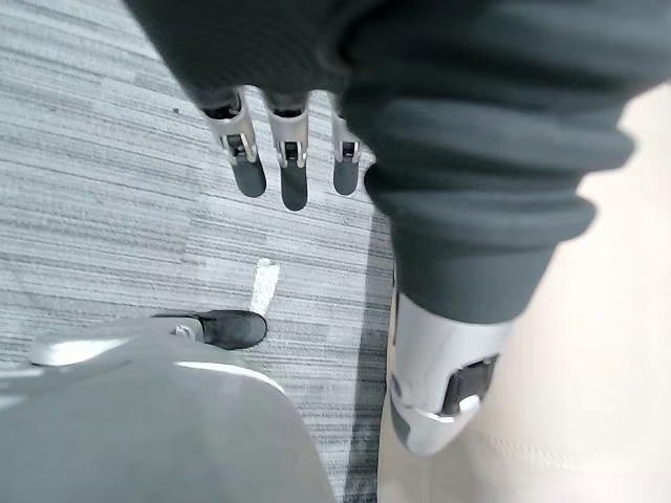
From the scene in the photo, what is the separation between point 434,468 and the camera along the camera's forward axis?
1.286 feet

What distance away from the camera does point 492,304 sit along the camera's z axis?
2.55 inches

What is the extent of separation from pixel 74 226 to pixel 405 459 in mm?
610

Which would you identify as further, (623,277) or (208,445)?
(623,277)

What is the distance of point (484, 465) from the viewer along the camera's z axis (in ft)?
1.087

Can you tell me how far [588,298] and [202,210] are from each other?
1.865 ft

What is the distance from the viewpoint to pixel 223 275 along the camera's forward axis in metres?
0.559

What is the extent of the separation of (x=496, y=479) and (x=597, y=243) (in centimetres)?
26.2

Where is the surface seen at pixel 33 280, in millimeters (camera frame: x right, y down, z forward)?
(-460, 30, 466)

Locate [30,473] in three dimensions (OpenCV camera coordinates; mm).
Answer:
(-131, 89, 129)

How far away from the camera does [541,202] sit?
5.6 cm

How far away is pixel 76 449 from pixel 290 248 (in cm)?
48.1

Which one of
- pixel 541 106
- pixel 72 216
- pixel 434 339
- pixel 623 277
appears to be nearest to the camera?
pixel 541 106

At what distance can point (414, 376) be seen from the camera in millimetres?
81

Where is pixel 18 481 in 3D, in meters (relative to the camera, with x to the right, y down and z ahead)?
(-0.132, 0.090, 0.124)

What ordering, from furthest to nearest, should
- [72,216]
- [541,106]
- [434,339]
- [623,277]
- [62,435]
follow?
[72,216], [623,277], [62,435], [434,339], [541,106]

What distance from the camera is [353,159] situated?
0.159m

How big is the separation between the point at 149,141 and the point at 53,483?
22.21 inches

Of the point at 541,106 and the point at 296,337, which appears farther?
the point at 296,337

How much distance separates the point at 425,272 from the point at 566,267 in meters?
0.338

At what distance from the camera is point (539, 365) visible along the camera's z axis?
1.040 ft

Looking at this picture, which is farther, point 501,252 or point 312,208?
point 312,208

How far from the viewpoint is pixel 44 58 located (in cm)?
51.9
